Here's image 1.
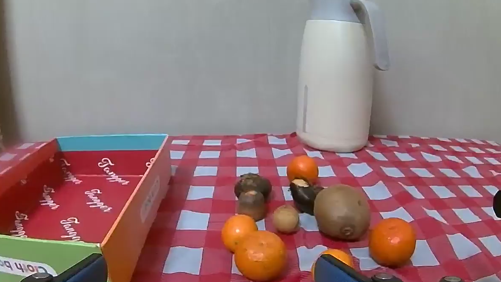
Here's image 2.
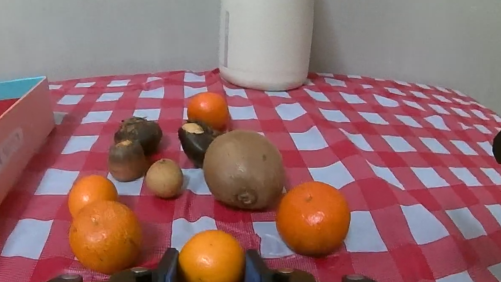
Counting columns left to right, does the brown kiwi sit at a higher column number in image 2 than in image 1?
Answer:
no
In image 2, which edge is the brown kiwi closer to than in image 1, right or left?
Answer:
left
